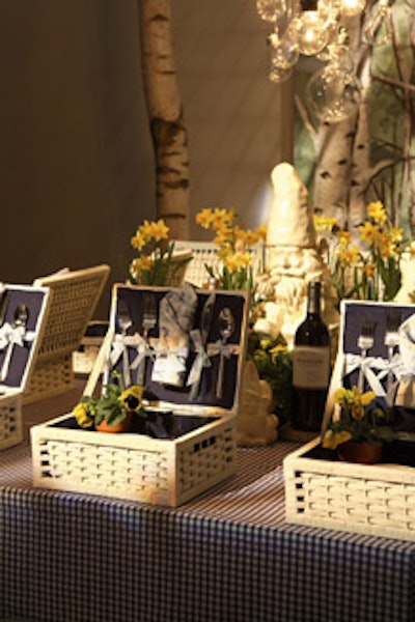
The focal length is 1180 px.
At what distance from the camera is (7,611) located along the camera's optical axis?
2361 mm

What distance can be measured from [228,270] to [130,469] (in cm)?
93

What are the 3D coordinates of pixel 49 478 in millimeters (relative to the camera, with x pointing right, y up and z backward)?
(-319, -338, -2371)

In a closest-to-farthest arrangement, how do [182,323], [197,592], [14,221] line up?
[197,592] → [182,323] → [14,221]

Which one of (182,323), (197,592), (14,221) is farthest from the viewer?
(14,221)

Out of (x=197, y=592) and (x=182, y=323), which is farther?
(x=182, y=323)

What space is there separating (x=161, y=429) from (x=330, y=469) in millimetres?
441

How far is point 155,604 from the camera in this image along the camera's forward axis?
223 cm

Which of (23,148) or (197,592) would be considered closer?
(197,592)

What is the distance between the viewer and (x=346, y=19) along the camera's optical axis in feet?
23.7

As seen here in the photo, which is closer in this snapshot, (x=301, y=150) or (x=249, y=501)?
(x=249, y=501)

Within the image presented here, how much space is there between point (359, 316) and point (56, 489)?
28.5 inches

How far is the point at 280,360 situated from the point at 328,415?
0.43 meters

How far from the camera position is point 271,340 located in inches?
117

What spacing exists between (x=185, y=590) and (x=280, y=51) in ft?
9.44

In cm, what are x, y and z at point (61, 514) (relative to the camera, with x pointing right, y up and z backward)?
(-29, -40, -231)

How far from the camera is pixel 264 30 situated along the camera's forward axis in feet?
23.3

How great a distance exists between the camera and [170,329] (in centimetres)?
262

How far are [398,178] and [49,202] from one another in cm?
213

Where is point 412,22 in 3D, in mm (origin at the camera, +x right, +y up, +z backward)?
(1231, 1736, -7062)

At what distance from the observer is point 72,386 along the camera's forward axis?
338cm

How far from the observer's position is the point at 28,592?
235 cm

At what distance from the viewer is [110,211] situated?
734 cm
